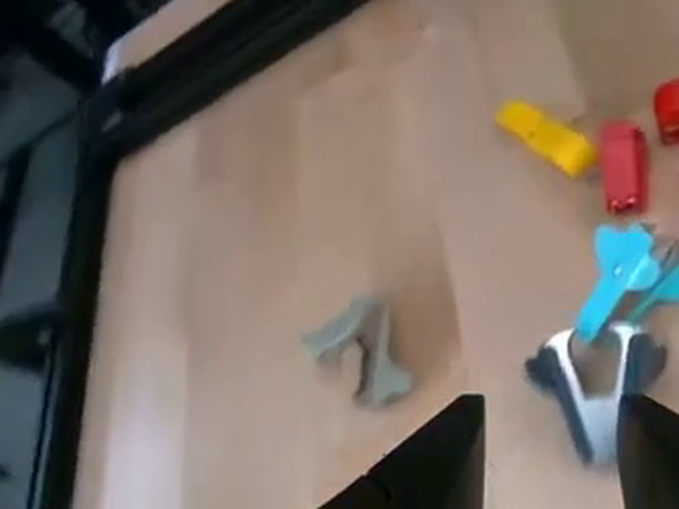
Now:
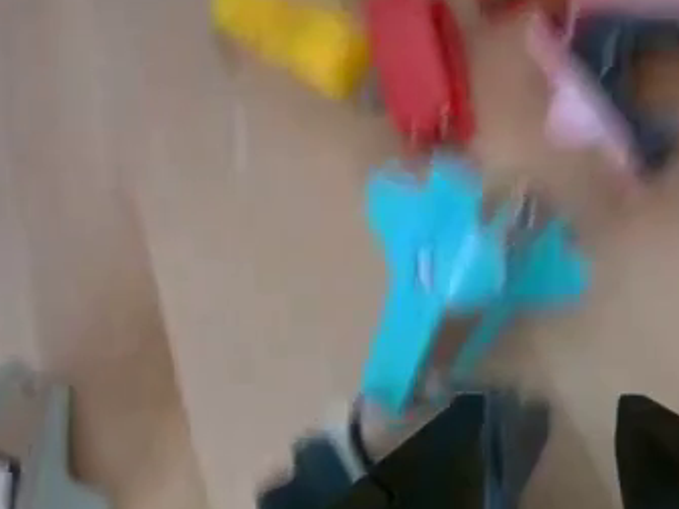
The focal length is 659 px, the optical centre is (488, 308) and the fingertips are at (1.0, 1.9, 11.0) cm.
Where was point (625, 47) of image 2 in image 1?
out of view
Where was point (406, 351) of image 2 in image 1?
[602, 309]
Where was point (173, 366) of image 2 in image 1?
[456, 306]
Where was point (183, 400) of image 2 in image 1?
[459, 328]
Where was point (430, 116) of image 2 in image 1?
[626, 196]
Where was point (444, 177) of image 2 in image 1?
[634, 230]
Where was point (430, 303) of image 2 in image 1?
[619, 287]
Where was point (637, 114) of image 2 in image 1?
out of view
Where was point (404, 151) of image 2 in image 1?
[606, 210]
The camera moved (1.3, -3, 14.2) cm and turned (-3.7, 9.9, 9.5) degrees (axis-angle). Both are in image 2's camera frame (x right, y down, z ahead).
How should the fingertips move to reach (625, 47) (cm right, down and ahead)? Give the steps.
Same point in image 1: out of view, so can't triangulate
Estimated depth: about 14.1 cm
Right of the camera = (x - centre x) * depth / focal length = (625 - 488) * 14.1 / 659 = 2.9 cm
Down from the camera = (y - centre y) * depth / focal length = (47 - 308) * 14.1 / 659 = -5.6 cm
Offset = (right, down, depth) - fingertips = (2.9, -5.6, 14.1) - (1.0, 1.9, 11.0) = (1.9, -7.5, 3.1) cm
Between the fingers? no
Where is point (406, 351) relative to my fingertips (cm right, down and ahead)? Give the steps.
Same point in image 1: (602, 309)
Lens distortion: small
Without the rotation = (602, 309) rotated by (3.7, -9.9, -9.5) degrees = (483, 258)
Disparity in y = 258 - 351 = -93 px
Pixels from centre = 258 - 308 = -50 px
Depth = (focal length * move down - pixels from centre * move ahead) / disparity = (659 * (-3) - (-50) * 14.2) / (-93) = (-1977 - (-710)) / (-93) = -1267 / (-93) = 13.6 cm
Right of the camera = (x - centre x) * depth / focal length = (406 - 488) * 13.6 / 659 = -1.7 cm
Down from the camera = (y - centre y) * depth / focal length = (351 - 308) * 13.6 / 659 = 0.9 cm
Offset = (right, down, depth) - fingertips = (-1.7, 0.9, 13.6) - (1.0, 1.9, 11.0) = (-2.7, -1.0, 2.6) cm
Between the fingers? no
